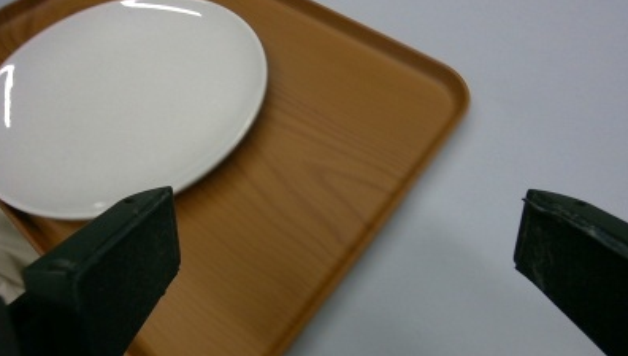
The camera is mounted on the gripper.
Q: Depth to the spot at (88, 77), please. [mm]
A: Roughly 273 mm from the viewpoint.
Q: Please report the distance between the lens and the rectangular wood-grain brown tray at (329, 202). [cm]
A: About 21 cm from the camera.
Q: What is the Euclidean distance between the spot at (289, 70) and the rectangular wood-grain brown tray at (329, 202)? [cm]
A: It comes to 12 cm.
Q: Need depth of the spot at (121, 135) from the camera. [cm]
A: Somewhere near 24 cm.
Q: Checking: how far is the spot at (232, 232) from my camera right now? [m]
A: Its depth is about 0.21 m.
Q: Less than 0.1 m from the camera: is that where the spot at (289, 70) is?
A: no
